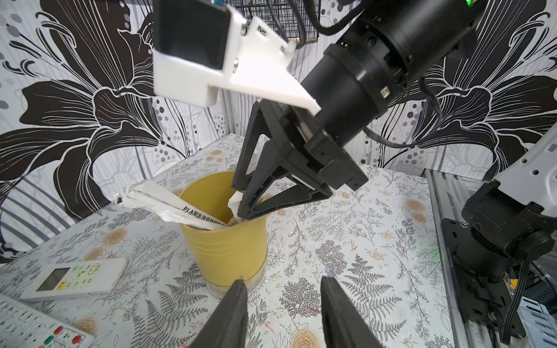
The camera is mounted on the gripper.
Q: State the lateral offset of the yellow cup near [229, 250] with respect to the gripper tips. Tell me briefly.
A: Probably 2.5 inches left.
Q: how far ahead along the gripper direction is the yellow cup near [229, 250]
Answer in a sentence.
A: I'd say 4.3 inches.
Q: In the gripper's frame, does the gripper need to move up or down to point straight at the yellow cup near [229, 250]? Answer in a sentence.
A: It's down.
